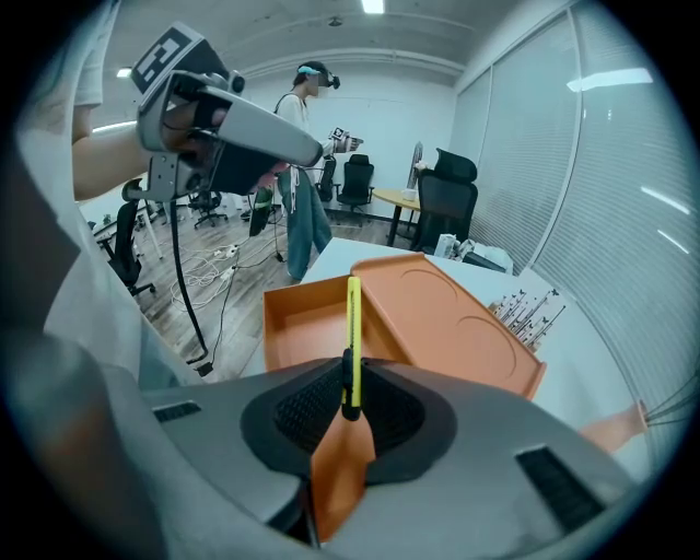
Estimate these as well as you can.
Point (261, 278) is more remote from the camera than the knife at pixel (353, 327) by 1.3 meters.
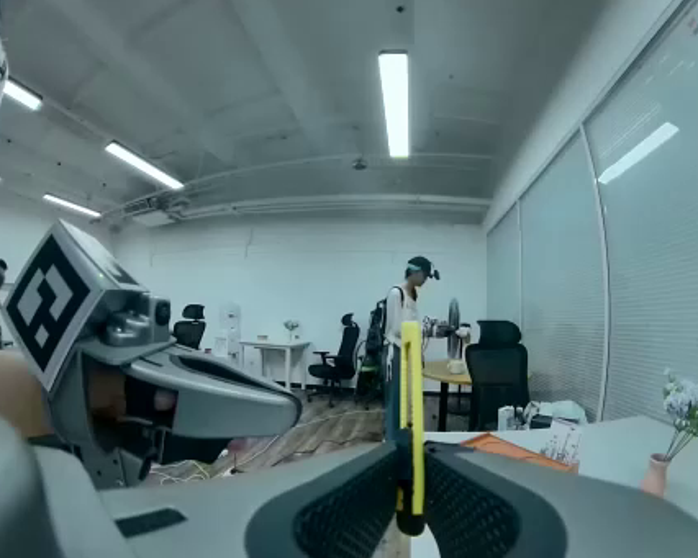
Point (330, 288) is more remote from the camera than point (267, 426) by 3.7 meters.
